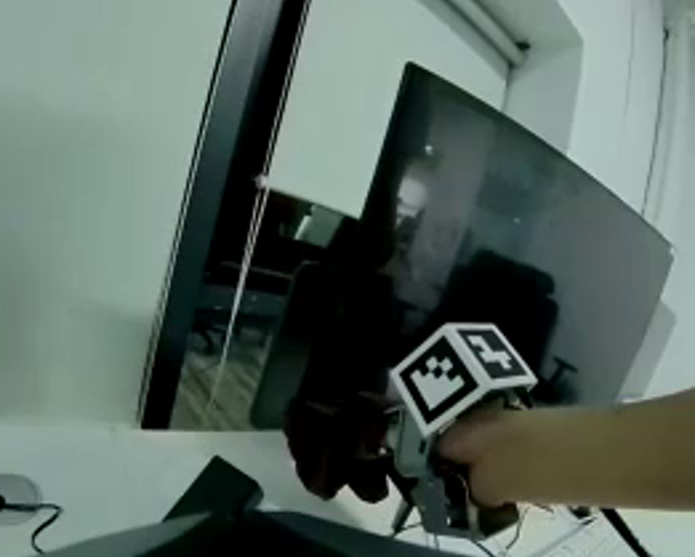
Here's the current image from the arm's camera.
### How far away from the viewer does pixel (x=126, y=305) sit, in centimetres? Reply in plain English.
Pixel (x=126, y=305) sits 56.8cm from the camera.

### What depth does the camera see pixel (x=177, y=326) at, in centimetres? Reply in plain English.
Seen from the camera, pixel (x=177, y=326) lies at a depth of 70.5cm.

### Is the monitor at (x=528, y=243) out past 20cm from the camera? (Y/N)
Y

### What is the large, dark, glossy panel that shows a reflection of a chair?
A monitor

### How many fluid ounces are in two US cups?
Two US cups hold 16 US fluid ounces.

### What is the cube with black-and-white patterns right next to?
A person's hand

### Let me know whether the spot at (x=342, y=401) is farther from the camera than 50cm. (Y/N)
N

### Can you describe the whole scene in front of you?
I see an indoor room, tilted in my view, with pale walls and a large dark screen showing reflections. A person's arm reaches in from the right, with the hand at a device that has a black-and-white patterned cube on it. A dark-framed glass or mirror-like panel stands to the left, and a few cables lie on the pale surface below.

